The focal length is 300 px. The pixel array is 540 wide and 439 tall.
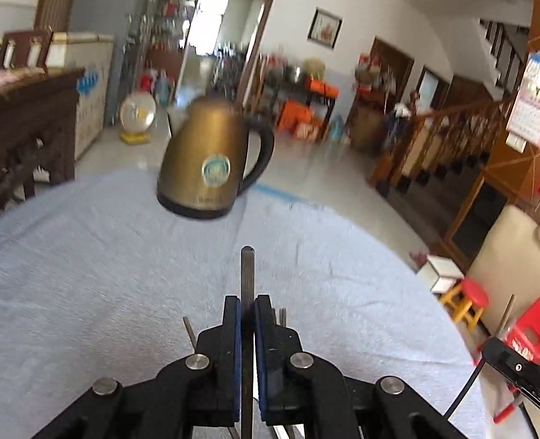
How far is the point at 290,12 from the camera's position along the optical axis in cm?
365.5

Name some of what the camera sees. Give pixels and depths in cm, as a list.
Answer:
- brass kettle [212,166]: 52.0 cm
- dark chopstick [246,278]: 12.4 cm

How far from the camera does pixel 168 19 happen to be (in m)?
3.37

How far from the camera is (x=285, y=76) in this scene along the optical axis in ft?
11.94

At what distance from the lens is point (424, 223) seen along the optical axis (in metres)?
2.46

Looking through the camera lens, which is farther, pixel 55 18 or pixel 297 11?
pixel 297 11

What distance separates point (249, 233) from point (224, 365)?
1.473 ft

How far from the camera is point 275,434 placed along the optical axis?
0.23 metres

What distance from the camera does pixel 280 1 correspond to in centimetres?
352.7

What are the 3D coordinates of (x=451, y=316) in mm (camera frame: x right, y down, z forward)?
(1135, 579, 1502)

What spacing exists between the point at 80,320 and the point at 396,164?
326.0 centimetres

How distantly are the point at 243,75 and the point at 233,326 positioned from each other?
15.175ft

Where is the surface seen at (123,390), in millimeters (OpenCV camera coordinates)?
(-39, 47, 63)

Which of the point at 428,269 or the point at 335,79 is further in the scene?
the point at 335,79

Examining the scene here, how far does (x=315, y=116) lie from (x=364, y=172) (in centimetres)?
113.6

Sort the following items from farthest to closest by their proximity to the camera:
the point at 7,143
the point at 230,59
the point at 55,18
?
the point at 230,59, the point at 55,18, the point at 7,143

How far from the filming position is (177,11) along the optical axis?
10.975 feet

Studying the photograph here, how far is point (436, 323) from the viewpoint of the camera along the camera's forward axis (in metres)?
0.47
